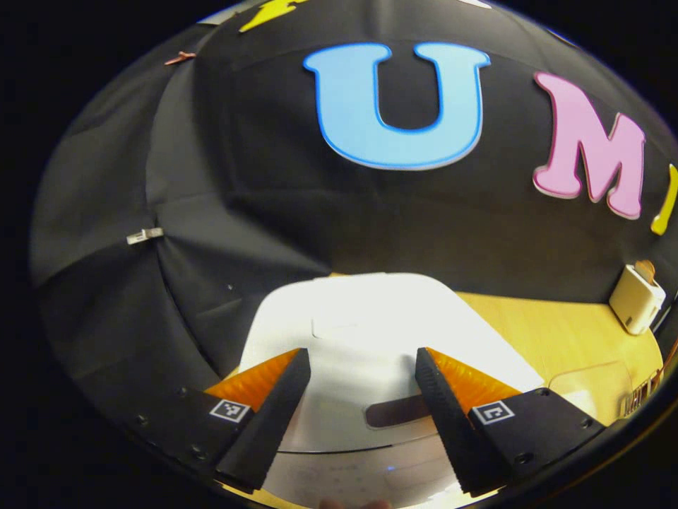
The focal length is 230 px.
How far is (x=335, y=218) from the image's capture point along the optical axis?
48.0cm

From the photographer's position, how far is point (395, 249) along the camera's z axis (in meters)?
0.481

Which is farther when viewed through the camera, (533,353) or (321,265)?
(321,265)

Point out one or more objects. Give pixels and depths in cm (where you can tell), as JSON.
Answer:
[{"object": "closed white rice cooker", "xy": [366, 317]}, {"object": "wooden table", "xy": [549, 325], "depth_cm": 34.7}]

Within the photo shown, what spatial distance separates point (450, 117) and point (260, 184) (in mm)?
422

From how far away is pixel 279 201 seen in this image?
497 mm

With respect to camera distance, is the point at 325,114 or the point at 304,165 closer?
the point at 325,114

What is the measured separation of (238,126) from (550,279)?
85.0 cm

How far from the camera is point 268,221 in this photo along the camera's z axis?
21.67 inches

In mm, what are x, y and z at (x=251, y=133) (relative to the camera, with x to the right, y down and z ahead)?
(-203, -299, 407)

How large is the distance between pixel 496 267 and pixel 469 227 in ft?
0.457

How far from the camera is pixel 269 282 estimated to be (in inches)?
26.14

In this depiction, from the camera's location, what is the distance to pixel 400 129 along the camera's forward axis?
310mm

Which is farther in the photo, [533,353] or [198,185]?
[198,185]

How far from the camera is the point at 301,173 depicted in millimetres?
432

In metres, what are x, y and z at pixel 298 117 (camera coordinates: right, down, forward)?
(-0.087, -0.294, 0.354)

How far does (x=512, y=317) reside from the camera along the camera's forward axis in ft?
1.330

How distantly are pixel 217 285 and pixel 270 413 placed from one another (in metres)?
0.626
